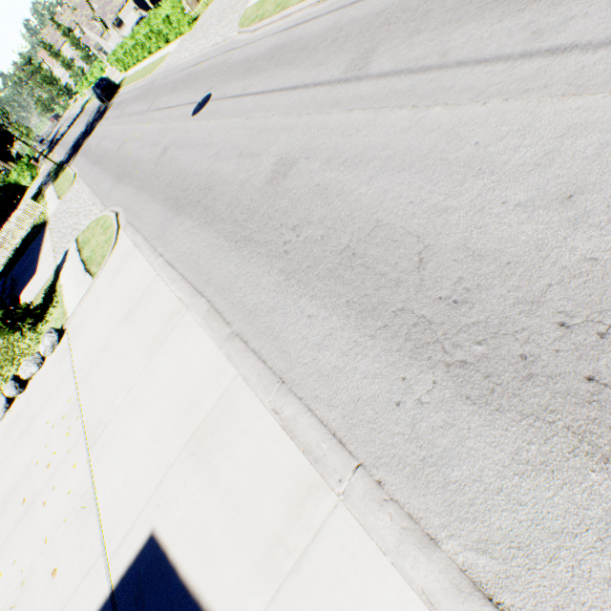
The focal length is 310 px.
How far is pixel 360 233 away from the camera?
13.7 ft

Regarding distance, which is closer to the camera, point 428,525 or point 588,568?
point 588,568

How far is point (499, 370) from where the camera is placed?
103 inches

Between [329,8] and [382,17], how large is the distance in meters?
3.01

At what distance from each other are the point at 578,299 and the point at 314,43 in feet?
29.2

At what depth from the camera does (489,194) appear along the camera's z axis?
3.36 meters

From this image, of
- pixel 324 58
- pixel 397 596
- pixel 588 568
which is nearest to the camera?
pixel 588 568

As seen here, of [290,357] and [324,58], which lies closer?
[290,357]

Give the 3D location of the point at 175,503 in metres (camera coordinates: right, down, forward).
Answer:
(-1.67, 2.54, 3.92)

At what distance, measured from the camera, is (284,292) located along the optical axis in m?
4.53

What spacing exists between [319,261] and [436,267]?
1.65 meters

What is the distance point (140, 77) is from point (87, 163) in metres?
9.15

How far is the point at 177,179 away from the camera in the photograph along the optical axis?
9414 mm

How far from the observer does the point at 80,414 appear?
21.2 ft

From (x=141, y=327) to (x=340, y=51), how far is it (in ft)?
24.8

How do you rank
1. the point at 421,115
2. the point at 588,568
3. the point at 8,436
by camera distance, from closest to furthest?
1. the point at 588,568
2. the point at 421,115
3. the point at 8,436

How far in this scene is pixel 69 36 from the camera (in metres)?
73.0

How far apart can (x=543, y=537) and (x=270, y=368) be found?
9.74 feet

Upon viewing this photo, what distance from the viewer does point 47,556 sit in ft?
16.6

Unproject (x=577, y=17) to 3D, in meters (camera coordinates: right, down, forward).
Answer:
(3.31, -3.50, 3.72)

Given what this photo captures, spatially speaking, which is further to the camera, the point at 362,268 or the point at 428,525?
the point at 362,268

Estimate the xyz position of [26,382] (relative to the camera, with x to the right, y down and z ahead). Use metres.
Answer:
(-8.36, 2.30, 9.14)

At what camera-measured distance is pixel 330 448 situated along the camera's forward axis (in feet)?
10.3
